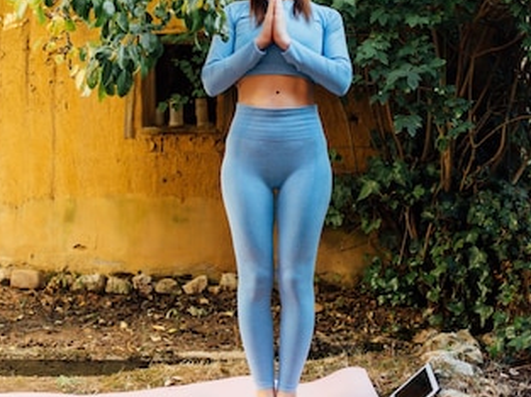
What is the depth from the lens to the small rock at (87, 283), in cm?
638.3
